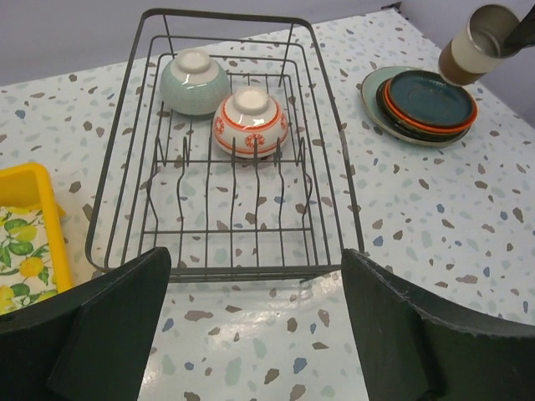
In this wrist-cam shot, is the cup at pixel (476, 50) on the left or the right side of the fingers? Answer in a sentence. To grasp the cup at pixel (476, 50), the jaws have to slide right.
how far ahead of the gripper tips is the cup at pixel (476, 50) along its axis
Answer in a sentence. The forward offset of the cup at pixel (476, 50) from the gripper's fingertips along the tool axis is 330 mm.
